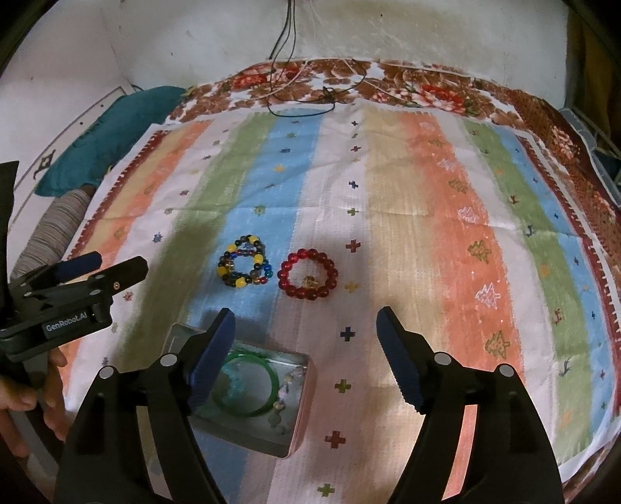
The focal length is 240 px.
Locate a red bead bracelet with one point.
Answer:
[309,273]

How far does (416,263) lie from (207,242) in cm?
29.7

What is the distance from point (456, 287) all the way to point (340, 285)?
14.8 centimetres

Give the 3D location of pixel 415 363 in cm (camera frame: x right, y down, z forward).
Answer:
(3.8, 4.0, 7.5)

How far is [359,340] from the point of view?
23.5cm

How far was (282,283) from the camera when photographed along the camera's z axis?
282mm

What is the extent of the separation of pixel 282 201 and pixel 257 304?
0.546ft

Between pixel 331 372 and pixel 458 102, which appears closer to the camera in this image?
pixel 331 372

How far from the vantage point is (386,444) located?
16.5 centimetres

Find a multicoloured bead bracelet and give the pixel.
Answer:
(245,266)

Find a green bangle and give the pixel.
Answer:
(268, 403)

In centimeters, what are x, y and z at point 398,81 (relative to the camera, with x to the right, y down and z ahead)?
(28.4, -55.3, 58.3)

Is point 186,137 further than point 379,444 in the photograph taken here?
Yes

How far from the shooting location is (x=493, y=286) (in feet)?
0.808

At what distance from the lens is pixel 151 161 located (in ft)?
1.749

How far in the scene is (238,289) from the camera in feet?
0.948

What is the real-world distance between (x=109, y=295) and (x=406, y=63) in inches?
39.04

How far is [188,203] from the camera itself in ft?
1.299

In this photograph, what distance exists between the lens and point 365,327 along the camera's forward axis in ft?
0.792

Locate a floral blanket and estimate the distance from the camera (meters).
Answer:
(427, 89), 0.555 meters

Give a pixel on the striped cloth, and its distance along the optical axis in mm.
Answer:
(408, 202), 335 mm

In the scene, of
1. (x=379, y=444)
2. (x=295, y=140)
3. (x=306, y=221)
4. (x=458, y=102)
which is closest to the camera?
(x=379, y=444)
